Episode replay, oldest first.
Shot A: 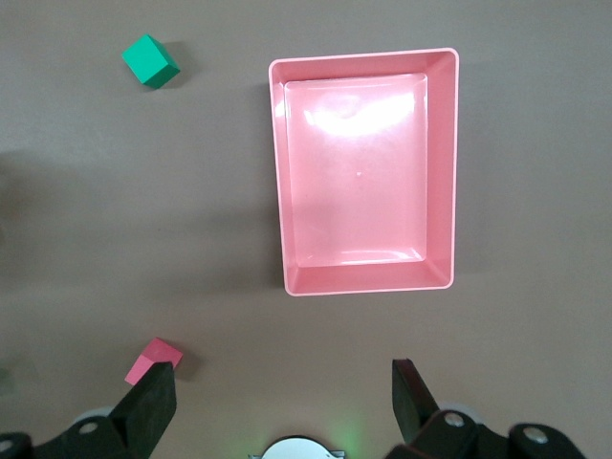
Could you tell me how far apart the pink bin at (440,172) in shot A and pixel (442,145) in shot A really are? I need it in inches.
1.6
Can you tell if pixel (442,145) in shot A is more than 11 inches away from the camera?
yes
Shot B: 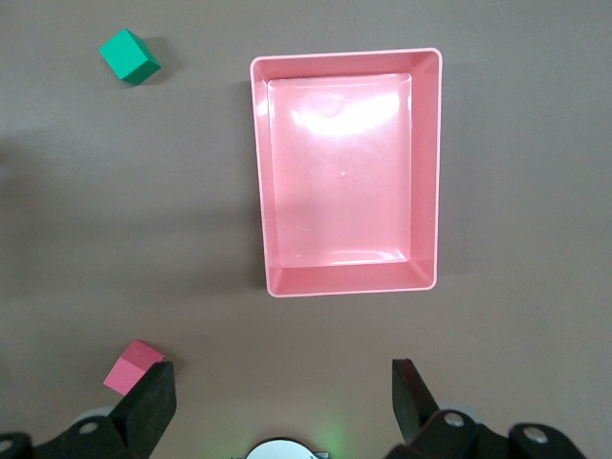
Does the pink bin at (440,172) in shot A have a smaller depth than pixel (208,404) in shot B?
yes
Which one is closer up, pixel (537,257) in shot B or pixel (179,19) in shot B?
pixel (179,19) in shot B
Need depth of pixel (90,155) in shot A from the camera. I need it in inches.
23.5
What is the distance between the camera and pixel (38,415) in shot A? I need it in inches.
28.2
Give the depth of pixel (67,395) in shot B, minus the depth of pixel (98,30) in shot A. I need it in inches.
5.1
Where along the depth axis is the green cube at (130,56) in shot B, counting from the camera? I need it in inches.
19.7
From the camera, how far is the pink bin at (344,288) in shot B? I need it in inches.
21.1
